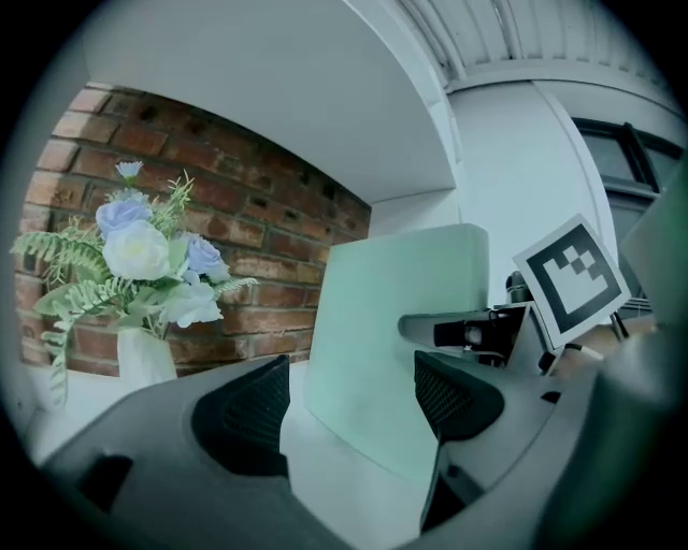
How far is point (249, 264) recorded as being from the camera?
0.971ft

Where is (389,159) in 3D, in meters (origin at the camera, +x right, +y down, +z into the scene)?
(0.077, -0.216, 0.260)

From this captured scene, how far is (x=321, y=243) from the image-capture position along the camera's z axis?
0.422 m

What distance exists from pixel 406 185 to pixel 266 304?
408 mm

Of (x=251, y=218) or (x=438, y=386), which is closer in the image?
(x=438, y=386)

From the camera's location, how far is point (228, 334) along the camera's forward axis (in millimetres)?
268

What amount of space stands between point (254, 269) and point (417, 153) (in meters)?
0.374

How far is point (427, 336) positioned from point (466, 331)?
0.107ft

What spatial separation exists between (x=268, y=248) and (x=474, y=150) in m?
0.905

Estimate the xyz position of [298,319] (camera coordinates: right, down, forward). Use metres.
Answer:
(-0.124, 0.110, 0.388)

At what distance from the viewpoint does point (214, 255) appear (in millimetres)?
139

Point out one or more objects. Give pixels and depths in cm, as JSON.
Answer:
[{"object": "brick wall", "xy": [258, 204], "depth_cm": 29.4}]

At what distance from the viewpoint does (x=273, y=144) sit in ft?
0.952

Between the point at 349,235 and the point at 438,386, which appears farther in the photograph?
the point at 349,235

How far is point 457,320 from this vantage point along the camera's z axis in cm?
11.0

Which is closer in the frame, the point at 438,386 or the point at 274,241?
the point at 438,386

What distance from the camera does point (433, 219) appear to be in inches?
12.60

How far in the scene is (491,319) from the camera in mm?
91
